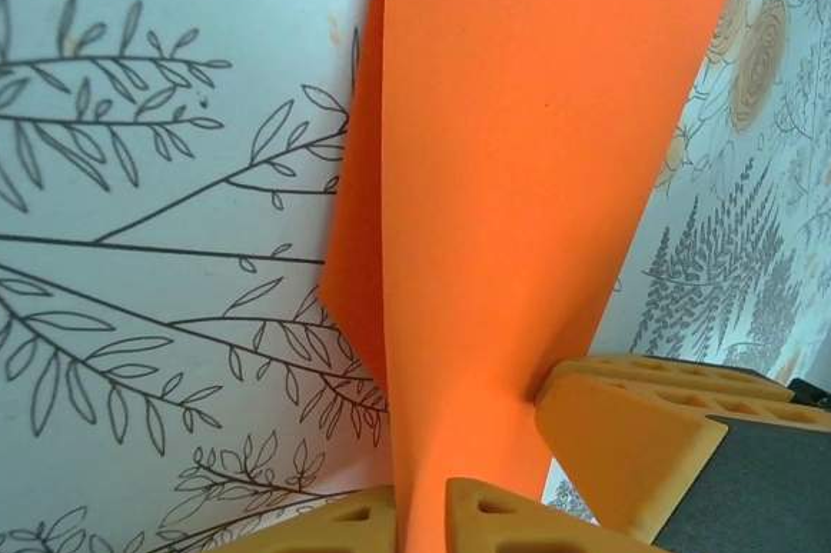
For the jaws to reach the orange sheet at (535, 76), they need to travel 2.0 centimeters right, 6.5 centimeters up and 3.9 centimeters forward.
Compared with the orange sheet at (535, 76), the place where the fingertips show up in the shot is lower.
